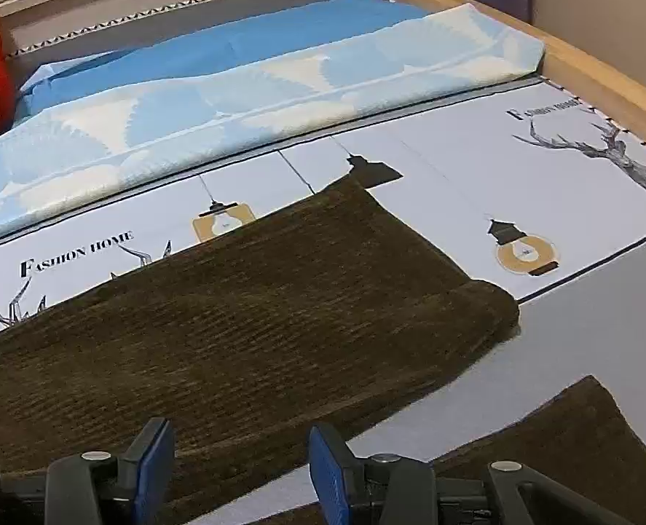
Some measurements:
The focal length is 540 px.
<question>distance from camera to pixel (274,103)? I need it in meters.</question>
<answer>0.707 meters</answer>
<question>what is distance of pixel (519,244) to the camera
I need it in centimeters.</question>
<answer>47.6 centimeters</answer>
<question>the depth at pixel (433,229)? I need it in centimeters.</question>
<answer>49.7 centimeters</answer>
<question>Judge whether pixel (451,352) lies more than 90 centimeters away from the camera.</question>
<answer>no</answer>
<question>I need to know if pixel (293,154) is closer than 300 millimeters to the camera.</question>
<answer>no</answer>
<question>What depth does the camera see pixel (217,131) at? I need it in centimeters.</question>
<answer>65.5 centimeters</answer>
